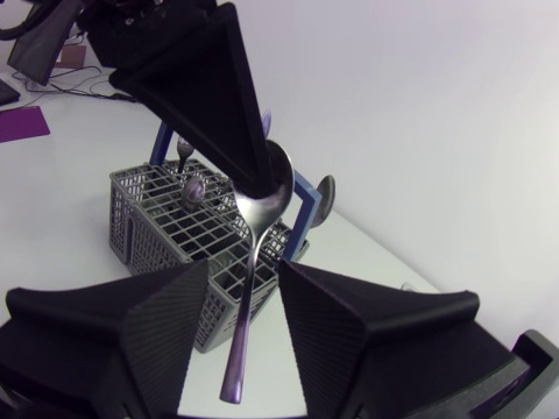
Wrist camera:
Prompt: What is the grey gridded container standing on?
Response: A white surface

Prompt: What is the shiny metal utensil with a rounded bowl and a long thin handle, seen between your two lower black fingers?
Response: Spoon

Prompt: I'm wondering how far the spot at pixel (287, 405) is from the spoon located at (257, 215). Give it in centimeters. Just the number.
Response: 25.8

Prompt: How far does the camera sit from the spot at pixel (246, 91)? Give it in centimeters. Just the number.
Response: 9.3

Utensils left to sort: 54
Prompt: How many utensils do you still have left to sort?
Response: I still have 54 utensils left to sort.

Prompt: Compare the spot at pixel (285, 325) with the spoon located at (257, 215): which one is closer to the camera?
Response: spoon located at (257, 215)

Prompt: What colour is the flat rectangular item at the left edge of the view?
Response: Purple

